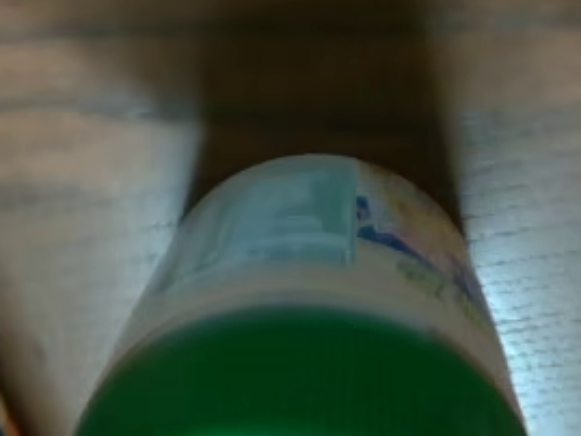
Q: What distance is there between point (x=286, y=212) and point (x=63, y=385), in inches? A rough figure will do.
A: roughly 4 in
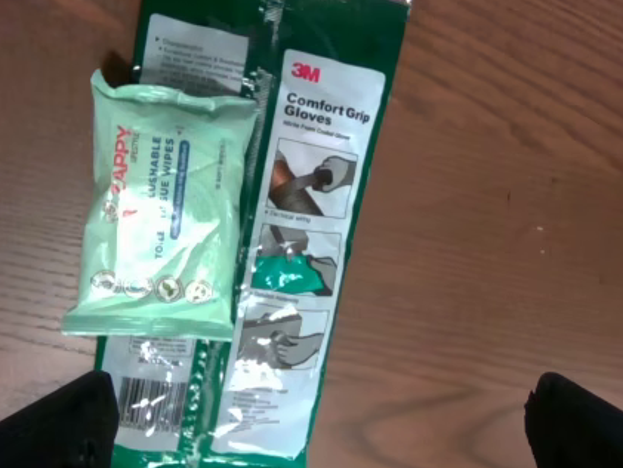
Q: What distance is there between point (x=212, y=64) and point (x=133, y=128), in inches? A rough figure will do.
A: roughly 2 in
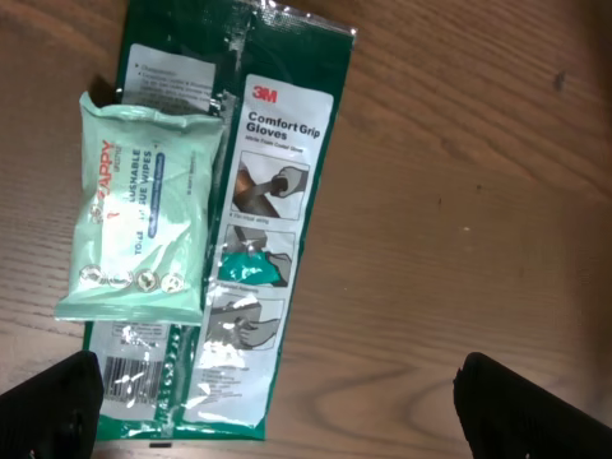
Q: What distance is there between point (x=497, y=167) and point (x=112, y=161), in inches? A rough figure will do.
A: roughly 12 in
